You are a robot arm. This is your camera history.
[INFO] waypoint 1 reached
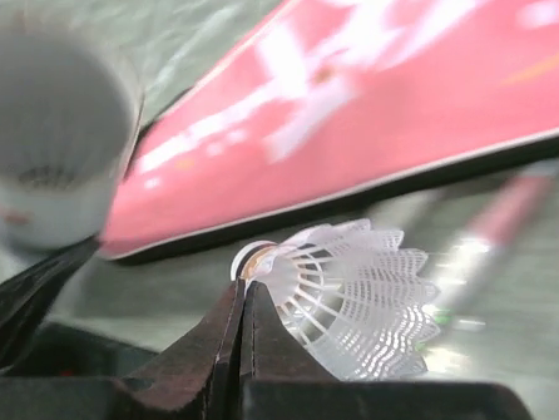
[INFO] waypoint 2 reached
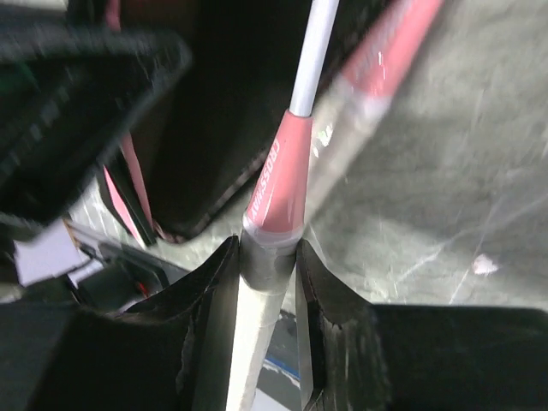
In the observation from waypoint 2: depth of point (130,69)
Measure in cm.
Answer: Close to 10.9cm.
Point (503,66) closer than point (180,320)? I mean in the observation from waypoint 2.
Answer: No
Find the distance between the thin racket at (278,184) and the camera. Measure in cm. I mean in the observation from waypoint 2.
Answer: Roughly 11.5cm.
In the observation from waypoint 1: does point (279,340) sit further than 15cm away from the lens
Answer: No
